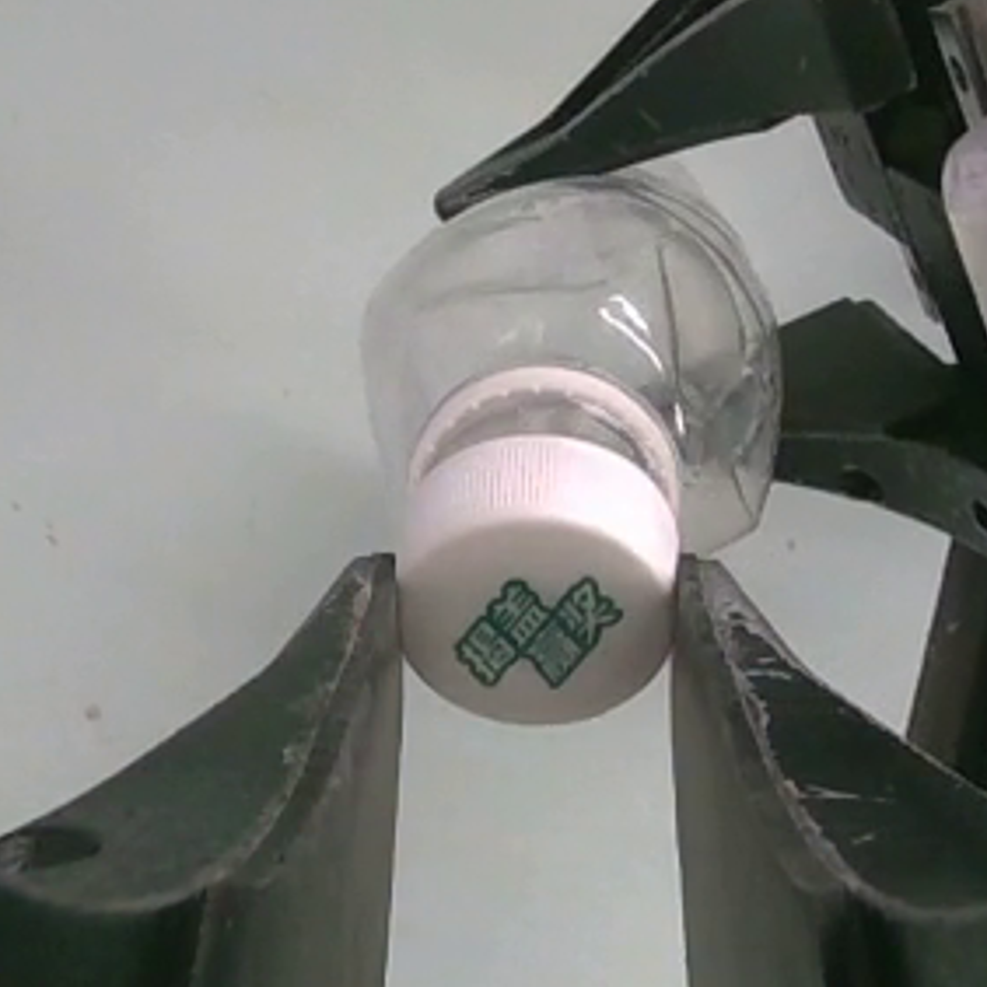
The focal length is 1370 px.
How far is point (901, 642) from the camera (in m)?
0.472
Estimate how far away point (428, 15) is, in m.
0.528
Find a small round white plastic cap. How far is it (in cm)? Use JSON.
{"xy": [537, 551], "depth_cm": 13.4}
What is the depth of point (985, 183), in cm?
14.8
